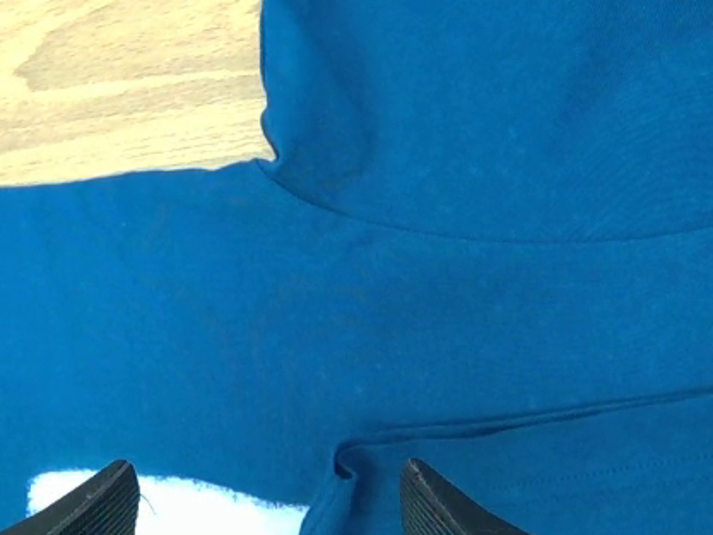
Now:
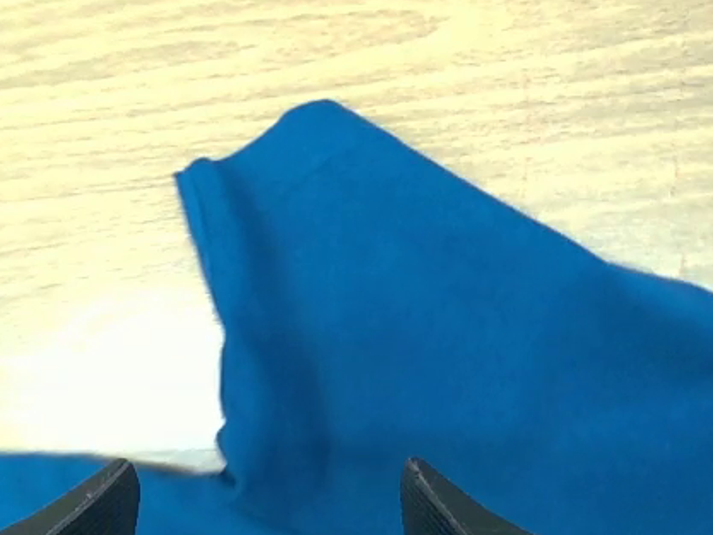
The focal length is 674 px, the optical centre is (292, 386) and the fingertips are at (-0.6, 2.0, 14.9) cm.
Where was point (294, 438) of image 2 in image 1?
[338, 108]
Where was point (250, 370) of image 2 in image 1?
[290, 32]
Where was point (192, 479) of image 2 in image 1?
[234, 164]
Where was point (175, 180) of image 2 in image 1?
out of view
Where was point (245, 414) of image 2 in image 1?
[287, 80]
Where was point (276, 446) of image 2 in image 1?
[319, 116]
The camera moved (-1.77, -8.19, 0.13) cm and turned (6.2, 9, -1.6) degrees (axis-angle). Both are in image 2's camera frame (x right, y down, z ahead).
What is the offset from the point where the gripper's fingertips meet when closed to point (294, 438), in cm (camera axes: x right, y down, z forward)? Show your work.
Match in image 1: (338, 108)
Lens distortion: small
Corrected for the turn = (338, 108) rotated by (-6.2, -9, 1.6) degrees = (239, 190)
Shift in y = 190 - 438 = -248 px
Pixels from centre = 190 - 386 = -196 px
Depth = (focal length × move down - pixels from centre × move ahead) / shift = (674 × (-8.19) - (-196) × 0.13) / (-248) = (-5520.06 - (-25.48)) / (-248) = -5494.58 / (-248) = 22.2 cm
Right of the camera = (x - centre x) × depth / focal length = (294 - 292) × 22.2 / 674 = 0.1 cm
Down from the camera = (y - centre y) × depth / focal length = (438 - 386) × 22.2 / 674 = 1.7 cm
Offset = (right, down, depth) - fingertips = (0.1, 1.7, 22.2) - (-0.6, 2.0, 14.9) = (0.7, -0.3, 7.3) cm
Between the fingers? no
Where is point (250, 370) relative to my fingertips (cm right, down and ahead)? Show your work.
Match in image 1: (290, 32)
Lens distortion: small
Corrected for the turn = (290, 32) rotated by (-6.2, -9, 1.6) degrees = (194, 116)
Shift in y = 116 - 370 = -254 px
Pixels from centre = 116 - 386 = -270 px
Depth = (focal length × move down - pixels from centre × move ahead) / shift = (674 × (-8.19) - (-270) × 0.13) / (-254) = (-5520.06 - (-35.1)) / (-254) = -5484.96 / (-254) = 21.6 cm
Right of the camera = (x - centre x) × depth / focal length = (250 - 292) × 21.6 / 674 = -1.3 cm
Down from the camera = (y - centre y) × depth / focal length = (370 - 386) × 21.6 / 674 = -0.5 cm
Offset = (right, down, depth) - fingertips = (-1.3, -0.5, 21.6) - (-0.6, 2.0, 14.9) = (-0.7, -2.5, 6.7) cm
Between the fingers? no
